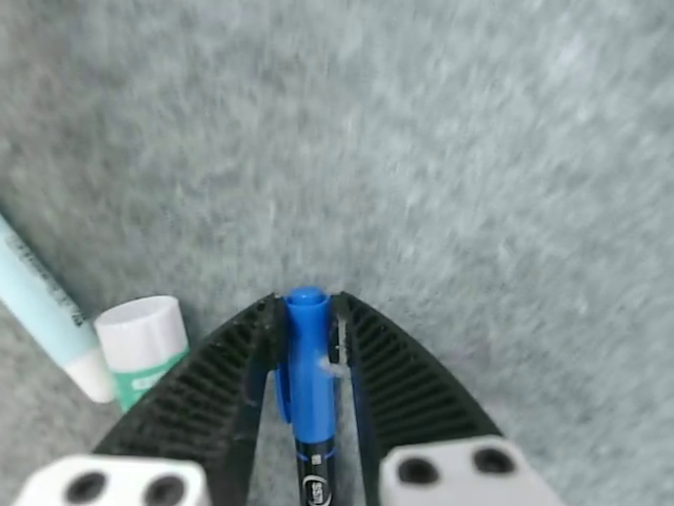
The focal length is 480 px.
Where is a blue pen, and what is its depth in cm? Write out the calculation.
Position in the image: (305, 385)
Endpoints: (278, 398), (333, 395)
Size in the image = sqrt((333 - 278)^2 + (398 - 395)^2) = 55 px
Real size: about 1.5 cm
Distance from the camera = focal length * real size / size in the image = 480 * 1.5 / 55 = 13.1 cm
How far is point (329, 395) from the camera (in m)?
0.123
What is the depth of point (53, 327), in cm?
12.2
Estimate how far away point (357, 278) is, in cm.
12.7
